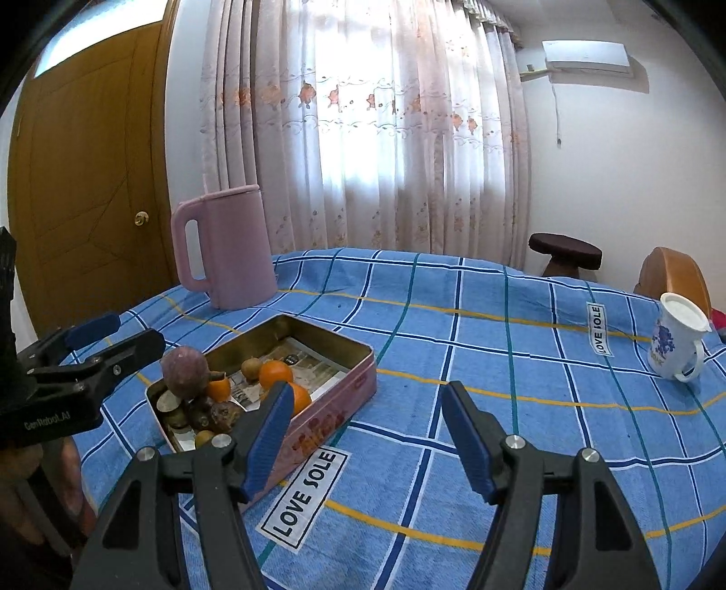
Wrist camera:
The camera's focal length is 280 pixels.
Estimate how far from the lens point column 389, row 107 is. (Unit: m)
1.130 m
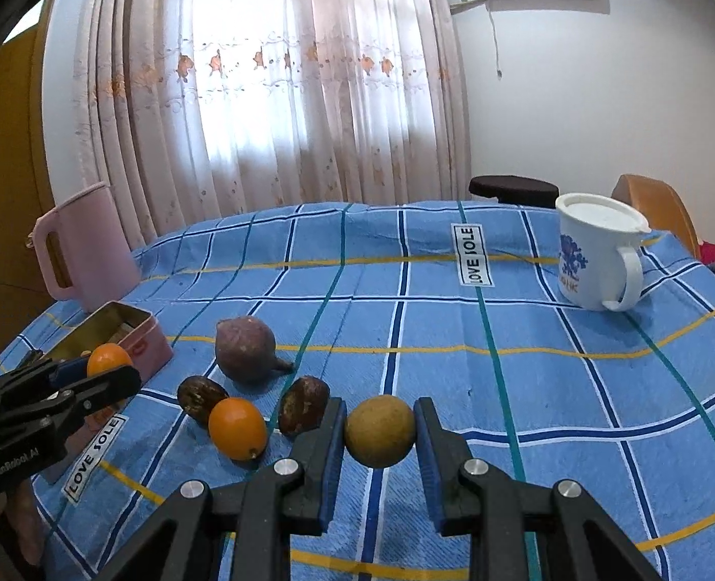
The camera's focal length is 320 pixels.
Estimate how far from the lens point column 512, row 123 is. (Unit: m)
1.924 m
